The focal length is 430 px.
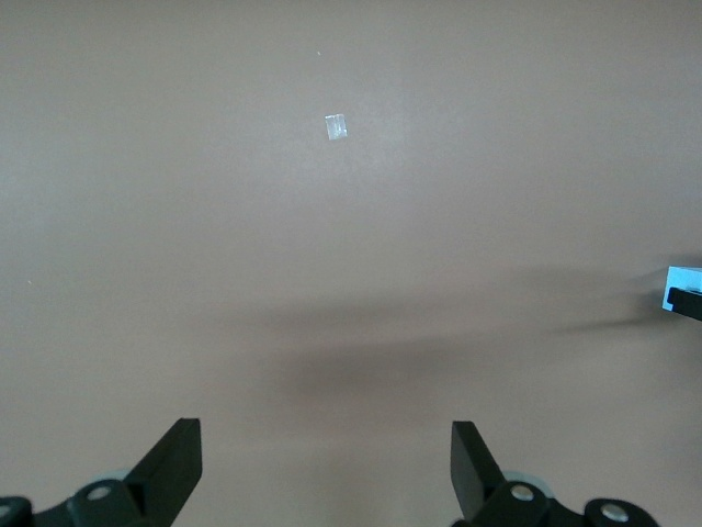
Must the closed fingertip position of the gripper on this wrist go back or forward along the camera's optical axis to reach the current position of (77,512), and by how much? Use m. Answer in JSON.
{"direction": "back", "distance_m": 0.066}

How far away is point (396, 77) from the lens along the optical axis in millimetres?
530

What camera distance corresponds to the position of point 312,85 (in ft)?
1.75

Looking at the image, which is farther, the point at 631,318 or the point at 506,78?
the point at 631,318

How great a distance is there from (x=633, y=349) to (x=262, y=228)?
0.54 metres

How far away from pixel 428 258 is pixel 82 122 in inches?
19.07

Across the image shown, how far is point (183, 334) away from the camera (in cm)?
59.4

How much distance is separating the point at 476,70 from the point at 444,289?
0.28 meters

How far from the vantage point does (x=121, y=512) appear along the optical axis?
0.319 feet

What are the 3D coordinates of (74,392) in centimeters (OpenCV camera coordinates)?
(-40.7, 18.0, 61.2)

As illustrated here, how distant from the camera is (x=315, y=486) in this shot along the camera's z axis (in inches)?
24.87

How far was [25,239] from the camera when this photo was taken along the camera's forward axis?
0.57m

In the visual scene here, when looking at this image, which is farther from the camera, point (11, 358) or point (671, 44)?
point (11, 358)

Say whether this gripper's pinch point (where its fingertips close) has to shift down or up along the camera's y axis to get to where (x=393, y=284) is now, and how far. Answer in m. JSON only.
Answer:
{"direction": "up", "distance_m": 0.040}

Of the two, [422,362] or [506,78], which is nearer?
[506,78]

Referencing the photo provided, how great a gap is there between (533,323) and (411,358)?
17.4 centimetres

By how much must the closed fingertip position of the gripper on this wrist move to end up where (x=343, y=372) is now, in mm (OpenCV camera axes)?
(-5, 85, 436)

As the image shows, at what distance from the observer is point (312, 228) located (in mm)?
565

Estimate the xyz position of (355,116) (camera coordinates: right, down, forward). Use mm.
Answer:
(2, -192, 540)

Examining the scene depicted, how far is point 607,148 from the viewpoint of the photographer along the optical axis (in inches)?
21.32

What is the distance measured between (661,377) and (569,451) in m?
0.17

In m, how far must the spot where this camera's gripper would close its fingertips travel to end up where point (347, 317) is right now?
0.42

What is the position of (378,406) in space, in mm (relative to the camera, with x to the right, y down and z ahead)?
(35, 198, 608)

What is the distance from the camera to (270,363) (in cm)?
59.9

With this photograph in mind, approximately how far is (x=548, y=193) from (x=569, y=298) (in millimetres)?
145
